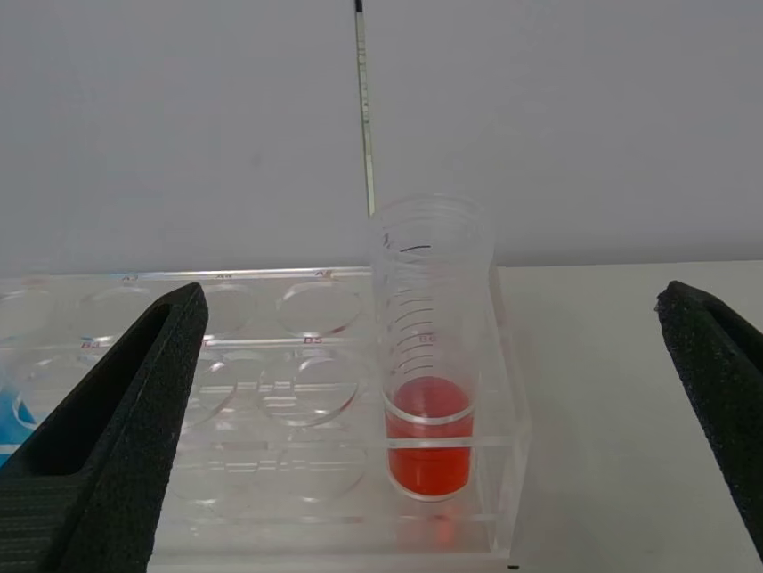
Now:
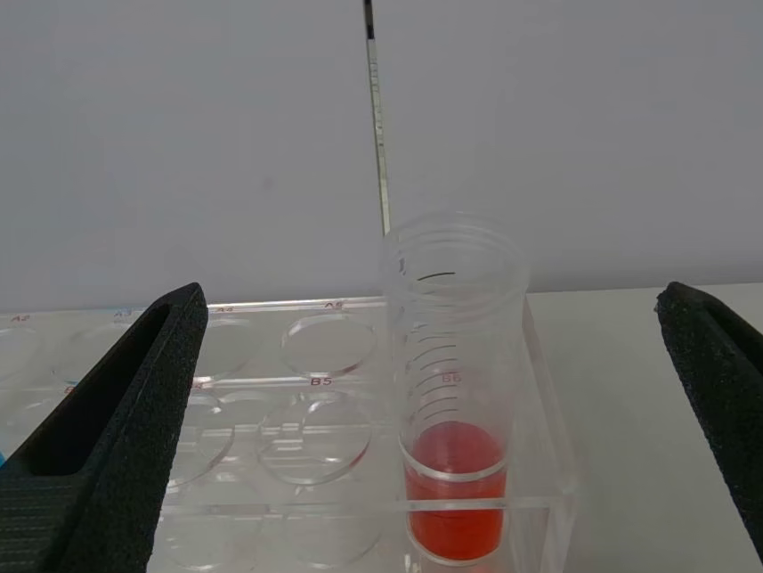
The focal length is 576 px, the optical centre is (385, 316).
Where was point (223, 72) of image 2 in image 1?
[219, 50]
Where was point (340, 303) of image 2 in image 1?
[329, 272]
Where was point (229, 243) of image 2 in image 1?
[223, 212]
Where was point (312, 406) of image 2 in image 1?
[303, 364]
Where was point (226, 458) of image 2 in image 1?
[226, 409]
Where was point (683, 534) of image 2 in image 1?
[632, 476]
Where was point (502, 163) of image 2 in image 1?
[481, 139]
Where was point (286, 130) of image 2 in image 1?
[278, 106]
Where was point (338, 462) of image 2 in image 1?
[327, 412]
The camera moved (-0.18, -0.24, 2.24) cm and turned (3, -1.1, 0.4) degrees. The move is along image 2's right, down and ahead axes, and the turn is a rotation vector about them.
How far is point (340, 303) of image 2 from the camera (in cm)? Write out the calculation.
Same point in image 1: (329, 272)
Lens distortion: small
Without the rotation = (329, 272) rotated by (-3, 1.1, -0.4) degrees = (340, 303)
Parallax in x = 340 - 340 = 0 px, too small to triangulate
Depth by eye: about 32.9 cm
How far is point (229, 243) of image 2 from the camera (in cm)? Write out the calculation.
Same point in image 1: (223, 212)
Lens distortion: small
Without the rotation = (223, 212) rotated by (-3, 1.1, -0.4) degrees = (235, 244)
Parallax in x = 235 - 229 = 6 px, too small to triangulate
Depth by eye: about 30.6 cm
